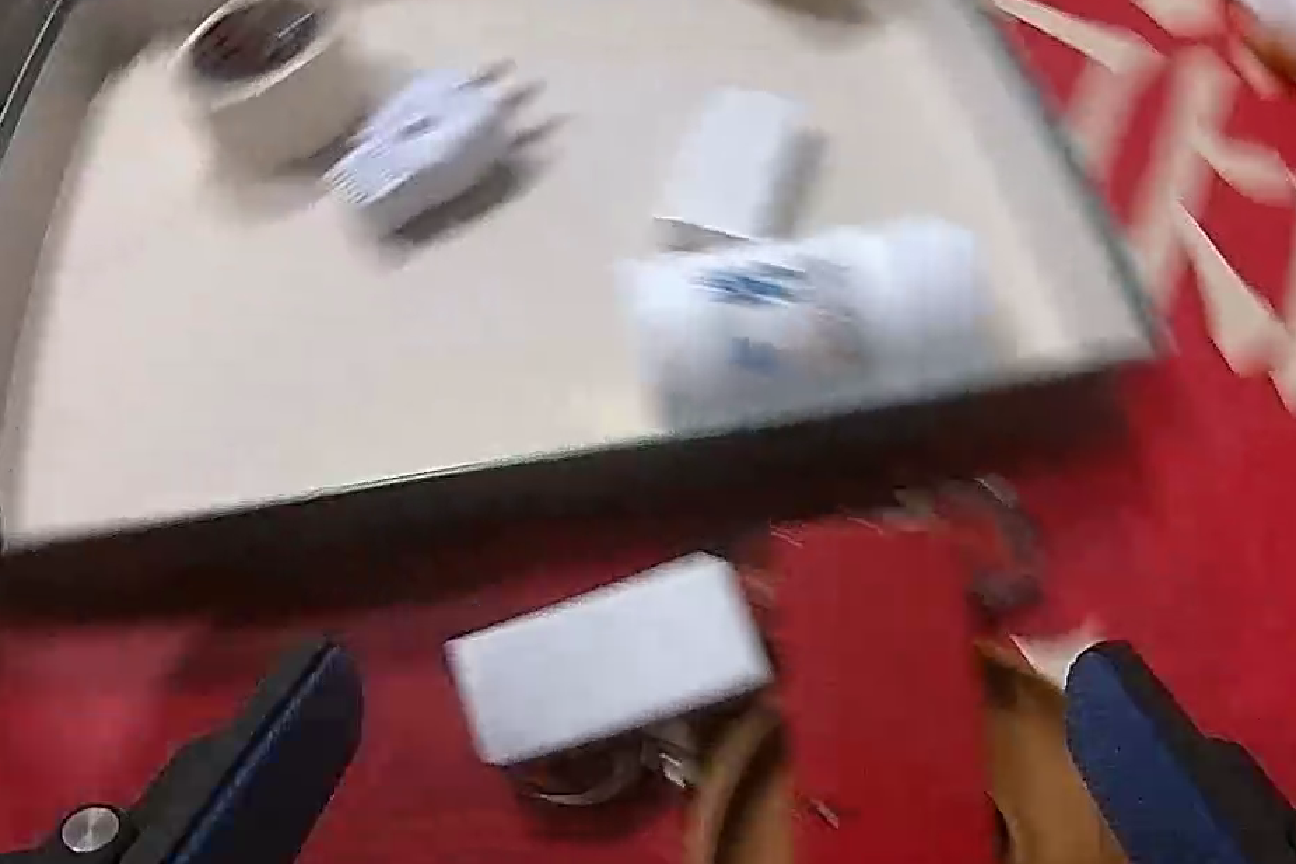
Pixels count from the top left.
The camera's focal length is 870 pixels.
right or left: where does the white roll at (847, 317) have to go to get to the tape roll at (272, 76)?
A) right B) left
B
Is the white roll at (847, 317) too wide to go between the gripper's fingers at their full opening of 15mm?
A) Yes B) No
A
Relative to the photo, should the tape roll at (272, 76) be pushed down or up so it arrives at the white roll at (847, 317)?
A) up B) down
B
